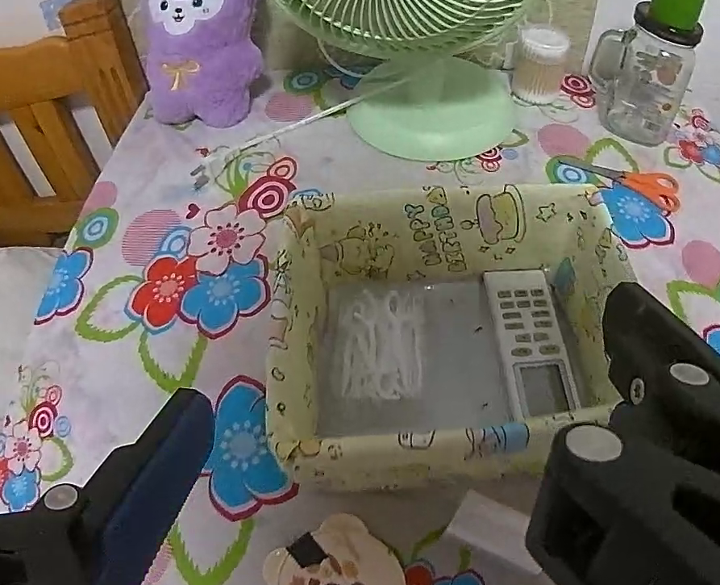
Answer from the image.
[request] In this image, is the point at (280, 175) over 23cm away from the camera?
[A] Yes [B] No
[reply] [A]
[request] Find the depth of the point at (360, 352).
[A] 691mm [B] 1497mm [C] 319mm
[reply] [C]
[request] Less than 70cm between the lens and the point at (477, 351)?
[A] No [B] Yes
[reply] [B]
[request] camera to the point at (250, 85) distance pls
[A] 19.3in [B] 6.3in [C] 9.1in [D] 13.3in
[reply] [A]
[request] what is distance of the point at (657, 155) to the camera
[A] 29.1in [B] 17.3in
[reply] [B]
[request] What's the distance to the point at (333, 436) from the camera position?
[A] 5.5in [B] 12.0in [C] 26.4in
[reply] [B]
